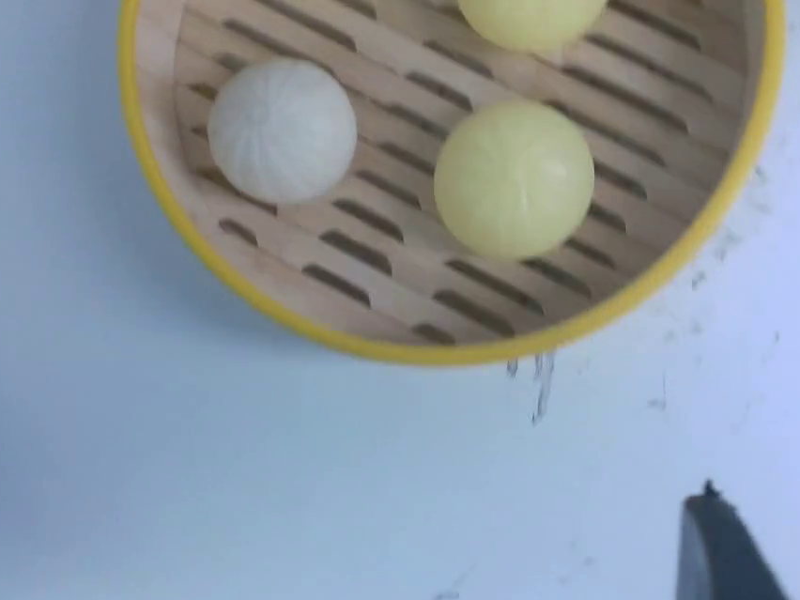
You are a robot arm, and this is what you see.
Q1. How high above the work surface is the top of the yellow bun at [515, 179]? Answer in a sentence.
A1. The top of the yellow bun at [515, 179] is 6.4 centimeters above the work surface.

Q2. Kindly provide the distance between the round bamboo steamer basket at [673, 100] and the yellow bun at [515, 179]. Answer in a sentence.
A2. The distance of the round bamboo steamer basket at [673, 100] from the yellow bun at [515, 179] is about 7.3 centimeters.

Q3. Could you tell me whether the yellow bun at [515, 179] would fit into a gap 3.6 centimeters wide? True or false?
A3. false

